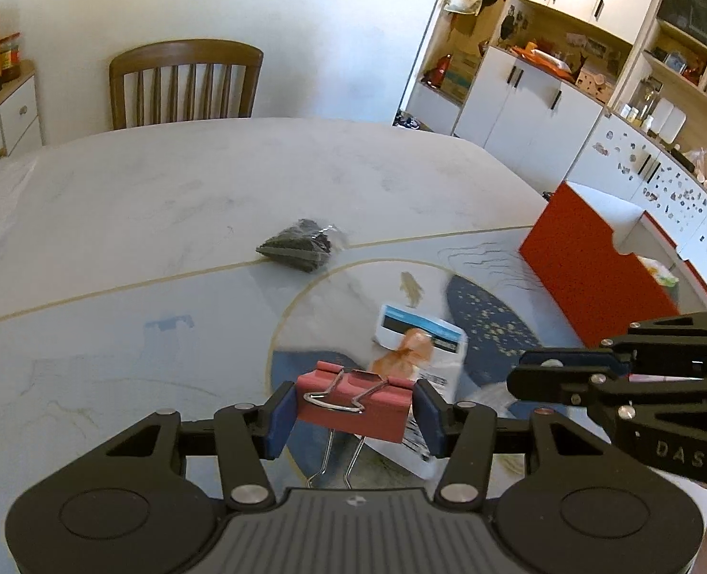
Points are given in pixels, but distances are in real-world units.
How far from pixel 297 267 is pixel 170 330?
0.11 m

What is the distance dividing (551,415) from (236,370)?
181 mm

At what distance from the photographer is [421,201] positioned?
41.5cm

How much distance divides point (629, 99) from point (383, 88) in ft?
5.15

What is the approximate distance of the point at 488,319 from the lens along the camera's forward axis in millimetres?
303

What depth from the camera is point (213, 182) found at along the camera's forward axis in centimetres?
34.0

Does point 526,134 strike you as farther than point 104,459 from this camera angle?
Yes

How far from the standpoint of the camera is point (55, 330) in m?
0.18

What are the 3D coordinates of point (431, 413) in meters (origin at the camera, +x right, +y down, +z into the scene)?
(0.025, 0.041, 0.109)

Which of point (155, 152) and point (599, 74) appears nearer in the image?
point (155, 152)

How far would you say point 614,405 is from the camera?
106 mm

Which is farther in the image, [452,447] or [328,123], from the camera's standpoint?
[328,123]

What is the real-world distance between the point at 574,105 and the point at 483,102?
740mm

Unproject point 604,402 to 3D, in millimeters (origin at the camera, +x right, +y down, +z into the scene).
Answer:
(99, 45, 110)

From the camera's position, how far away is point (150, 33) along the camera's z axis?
2.258ft

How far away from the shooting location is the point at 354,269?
11.86 inches

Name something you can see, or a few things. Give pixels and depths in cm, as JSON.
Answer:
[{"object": "dark bag", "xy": [299, 245], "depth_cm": 27.3}, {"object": "packet", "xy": [418, 341], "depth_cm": 24.2}, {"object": "box", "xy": [592, 267], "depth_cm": 30.6}, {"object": "table", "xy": [167, 214], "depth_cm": 29.0}]

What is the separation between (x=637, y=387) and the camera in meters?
0.10
